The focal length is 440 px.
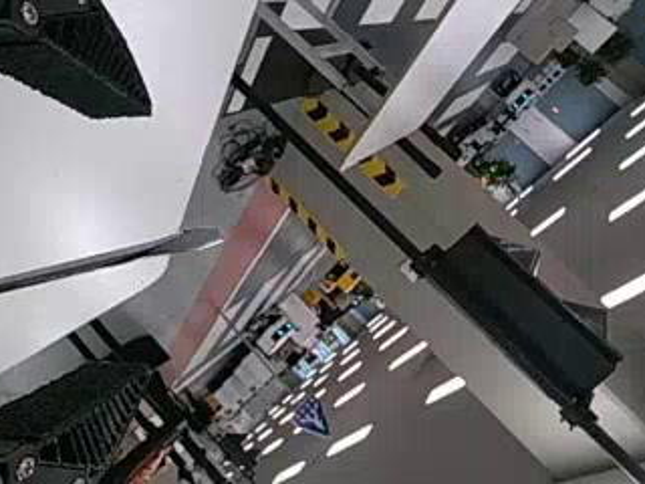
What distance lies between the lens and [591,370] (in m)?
1.615

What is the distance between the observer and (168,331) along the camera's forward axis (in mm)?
4558

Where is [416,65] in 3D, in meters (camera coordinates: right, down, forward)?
(0.227, -0.429, 1.063)

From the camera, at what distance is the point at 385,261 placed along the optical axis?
108.19 inches

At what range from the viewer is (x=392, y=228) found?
171.4cm

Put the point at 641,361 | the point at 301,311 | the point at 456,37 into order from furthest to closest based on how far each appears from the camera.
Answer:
the point at 301,311 → the point at 641,361 → the point at 456,37

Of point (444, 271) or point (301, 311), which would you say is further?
point (301, 311)

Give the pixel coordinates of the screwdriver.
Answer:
(75, 271)

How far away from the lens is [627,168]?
7.233 metres

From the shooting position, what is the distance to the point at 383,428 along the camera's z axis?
5.945 meters

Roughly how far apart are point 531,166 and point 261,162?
506.33 inches

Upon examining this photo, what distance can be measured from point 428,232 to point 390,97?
61.10 inches

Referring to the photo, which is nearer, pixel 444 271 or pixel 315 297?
pixel 444 271

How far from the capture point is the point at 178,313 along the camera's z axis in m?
4.404

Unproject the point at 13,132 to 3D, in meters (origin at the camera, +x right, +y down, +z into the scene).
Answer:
(-0.259, -0.092, 0.356)

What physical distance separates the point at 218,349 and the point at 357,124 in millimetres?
6107

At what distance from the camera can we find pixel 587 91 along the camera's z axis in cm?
1229.1

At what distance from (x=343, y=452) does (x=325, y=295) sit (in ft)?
16.699
